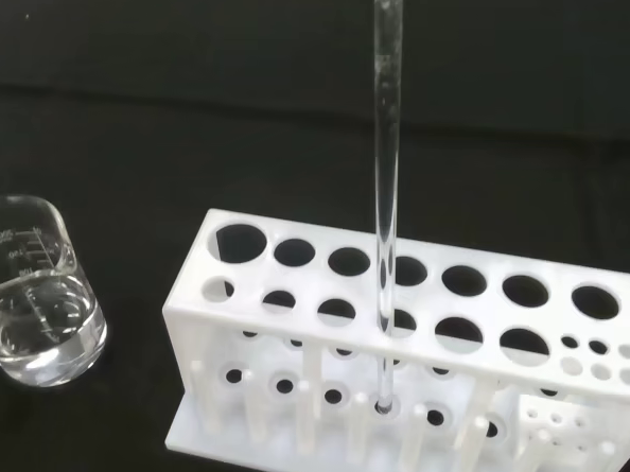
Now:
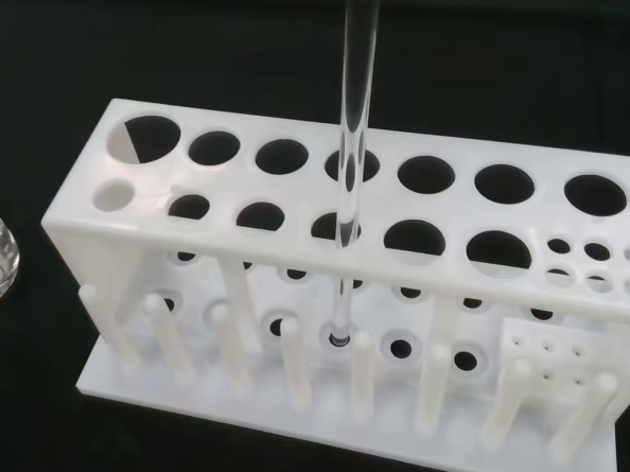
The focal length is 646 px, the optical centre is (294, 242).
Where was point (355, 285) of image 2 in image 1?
[394, 363]
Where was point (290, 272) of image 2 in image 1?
[338, 350]
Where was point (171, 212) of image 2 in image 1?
[263, 304]
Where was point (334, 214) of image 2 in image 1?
[396, 310]
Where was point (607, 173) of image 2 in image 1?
[603, 285]
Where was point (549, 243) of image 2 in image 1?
[562, 339]
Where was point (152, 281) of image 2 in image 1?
[223, 354]
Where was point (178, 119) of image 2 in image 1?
[264, 227]
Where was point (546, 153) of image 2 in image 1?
[556, 267]
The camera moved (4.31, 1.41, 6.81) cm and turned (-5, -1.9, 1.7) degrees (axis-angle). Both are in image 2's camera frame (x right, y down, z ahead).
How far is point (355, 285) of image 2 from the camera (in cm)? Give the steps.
Match in image 1: (394, 363)
Lens distortion: small
Without the rotation = (394, 363) rotated by (5, 1.9, -1.7) degrees = (417, 303)
Parallax in x = 417 - 355 = 62 px
Pixels from centre = 417 - 294 = 123 px
Depth = (focal length · move right - pixels from centre · move ahead) / parallax = (646 · 4.31 - 123 · 6.81) / 62 = (2784.26 - 837.63) / 62 = 1946.63 / 62 = 31.4 cm
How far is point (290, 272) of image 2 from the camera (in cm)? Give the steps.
Match in image 1: (338, 350)
Lens distortion: small
Without the rotation = (338, 350) rotated by (5, 1.9, -1.7) degrees = (361, 291)
Parallax in x = 361 - 290 = 71 px
Pixels from centre = 361 - 294 = 67 px
Depth = (focal length · move right - pixels from centre · move ahead) / parallax = (646 · 4.31 - 67 · 6.81) / 71 = (2784.26 - 456.27) / 71 = 2327.99 / 71 = 32.8 cm
